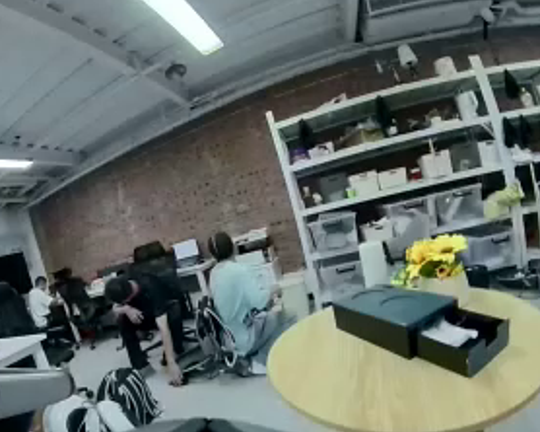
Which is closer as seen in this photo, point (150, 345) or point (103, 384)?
point (103, 384)

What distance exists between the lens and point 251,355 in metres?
1.864

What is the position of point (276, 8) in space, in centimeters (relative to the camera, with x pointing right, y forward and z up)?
(11.7, 241.2, 178.8)

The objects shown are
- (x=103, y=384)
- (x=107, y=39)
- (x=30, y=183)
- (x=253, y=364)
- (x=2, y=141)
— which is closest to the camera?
(x=103, y=384)

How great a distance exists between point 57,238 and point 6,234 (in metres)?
0.998

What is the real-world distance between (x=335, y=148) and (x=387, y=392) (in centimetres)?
280.4

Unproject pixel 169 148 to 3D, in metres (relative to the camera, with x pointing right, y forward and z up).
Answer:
(-1.284, 3.772, 0.919)

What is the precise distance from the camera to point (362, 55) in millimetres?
3243

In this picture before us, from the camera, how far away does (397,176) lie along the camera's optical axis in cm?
262.8

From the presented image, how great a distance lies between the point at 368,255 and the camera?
0.780 m

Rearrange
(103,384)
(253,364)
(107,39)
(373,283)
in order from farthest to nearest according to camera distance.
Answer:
(107,39) → (253,364) → (103,384) → (373,283)

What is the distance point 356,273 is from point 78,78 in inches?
128.69

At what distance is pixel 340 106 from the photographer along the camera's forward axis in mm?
2700

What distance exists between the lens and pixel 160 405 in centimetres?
157.1

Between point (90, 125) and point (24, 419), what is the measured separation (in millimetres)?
4202

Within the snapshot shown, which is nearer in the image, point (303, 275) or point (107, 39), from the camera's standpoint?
point (107, 39)

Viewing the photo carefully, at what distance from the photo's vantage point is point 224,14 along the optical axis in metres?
2.514

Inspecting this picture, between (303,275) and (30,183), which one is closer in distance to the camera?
(303,275)

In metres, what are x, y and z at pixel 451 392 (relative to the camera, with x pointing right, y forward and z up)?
(0.284, 0.369, -0.244)

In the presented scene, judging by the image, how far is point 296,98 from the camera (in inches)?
134.24

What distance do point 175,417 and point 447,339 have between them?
66.04 inches

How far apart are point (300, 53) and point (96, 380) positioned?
4.205m

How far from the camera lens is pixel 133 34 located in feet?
7.553
